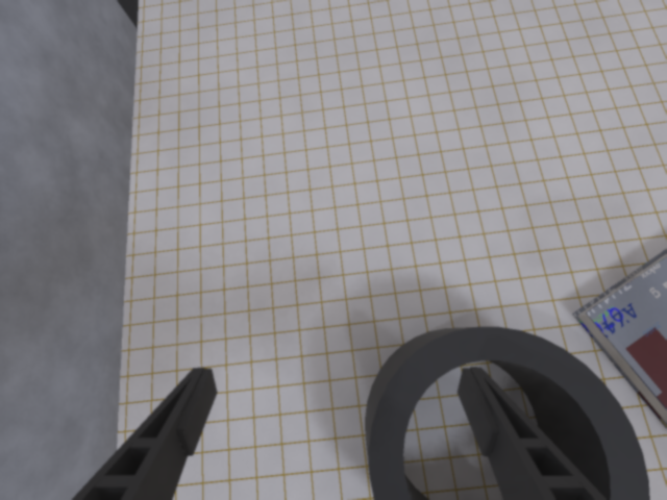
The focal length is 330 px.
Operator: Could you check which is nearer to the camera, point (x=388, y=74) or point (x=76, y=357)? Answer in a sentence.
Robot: Of point (x=388, y=74) and point (x=76, y=357), the lower depth value goes to point (x=388, y=74).
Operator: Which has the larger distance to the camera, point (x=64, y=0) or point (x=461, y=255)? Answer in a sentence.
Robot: Given point (x=64, y=0) and point (x=461, y=255), the farther one from the lens is point (x=64, y=0).
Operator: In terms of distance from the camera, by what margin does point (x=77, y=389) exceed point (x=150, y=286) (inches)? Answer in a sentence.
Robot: The depth of point (x=77, y=389) minus the depth of point (x=150, y=286) comes out to 5.7 inches.
